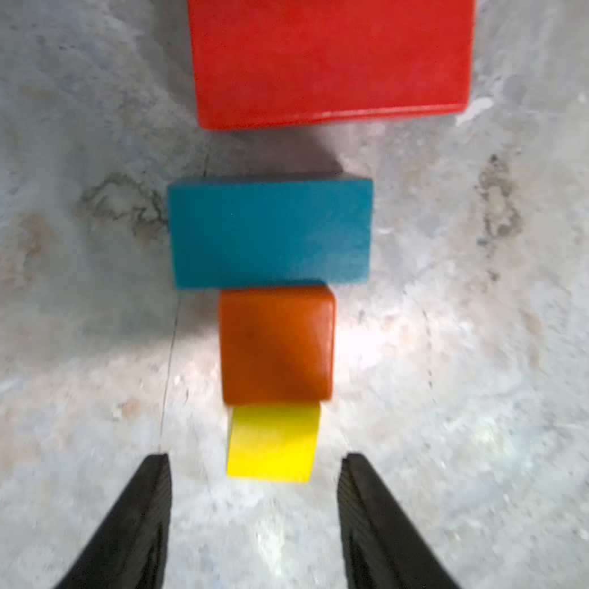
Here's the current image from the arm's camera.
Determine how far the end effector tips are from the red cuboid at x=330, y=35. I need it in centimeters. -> 9.6 centimeters
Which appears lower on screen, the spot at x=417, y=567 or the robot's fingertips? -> the spot at x=417, y=567
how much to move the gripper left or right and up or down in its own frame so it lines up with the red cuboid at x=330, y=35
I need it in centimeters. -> 1.6 centimeters to the right; 9.1 centimeters up
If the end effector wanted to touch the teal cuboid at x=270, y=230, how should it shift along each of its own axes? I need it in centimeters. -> 0.5 centimeters to the right; 5.1 centimeters up; 2.4 centimeters forward
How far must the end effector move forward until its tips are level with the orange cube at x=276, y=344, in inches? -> 0.6 inches
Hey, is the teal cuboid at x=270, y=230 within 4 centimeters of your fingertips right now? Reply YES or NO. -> NO
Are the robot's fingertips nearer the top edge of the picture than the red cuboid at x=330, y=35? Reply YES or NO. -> NO
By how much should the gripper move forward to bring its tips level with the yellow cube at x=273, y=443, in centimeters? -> 1.1 centimeters
